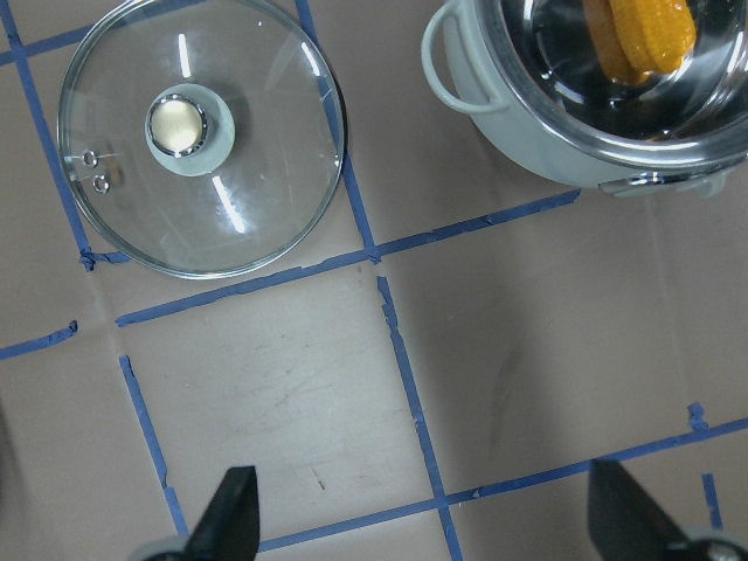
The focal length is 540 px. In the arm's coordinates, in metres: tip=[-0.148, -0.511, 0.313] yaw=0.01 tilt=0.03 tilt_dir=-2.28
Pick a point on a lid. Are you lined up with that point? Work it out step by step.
Lid: pixel (256, 175)
Where the gripper would land: (398, 302)
Offset right in the picture ≈ -0.120 m
Offset up in the picture ≈ 0.109 m
Picture right, in the arm's axes = (cos(yaw), sin(yaw)) = (cos(0.01), sin(0.01)) = (1.000, 0.010)
Picture up, in the arm's axes = (-sin(yaw), cos(yaw)) = (-0.010, 1.000)
Move = offset right × picture right + offset up × picture up = -0.120 × (1.000, 0.010) + 0.109 × (-0.010, 1.000) = (-0.121, 0.108) m
New position = tip + move = (-0.148, -0.511) + (-0.121, 0.108) = (-0.269, -0.403) m
Distance to move = √((-0.121)² + 0.108²) = 0.162 m
Lined up (within 0.02 m)? 0.162 ≥ 0.02, so no
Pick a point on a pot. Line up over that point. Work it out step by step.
Pot: pixel (491, 105)
Where the gripper would land: (398, 302)
Offset right in the picture ≈ 0.055 m
Offset up in the picture ≈ 0.143 m
Picture right, in the arm's axes = (cos(yaw), sin(yaw)) = (cos(0.01), sin(0.01)) = (1.000, 0.010)
Picture up, in the arm's axes = (-sin(yaw), cos(yaw)) = (-0.010, 1.000)
Move = offset right × picture right + offset up × picture up = 0.055 × (1.000, 0.010) + 0.143 × (-0.010, 1.000) = (0.054, 0.144) m
New position = tip + move = (-0.148, -0.511) + (0.054, 0.144) = (-0.094, -0.367) m
Distance to move = √(0.054² + 0.144²) = 0.154 m
Lined up before moving (within 0.02 m)? 0.154 ≥ 0.02, so no
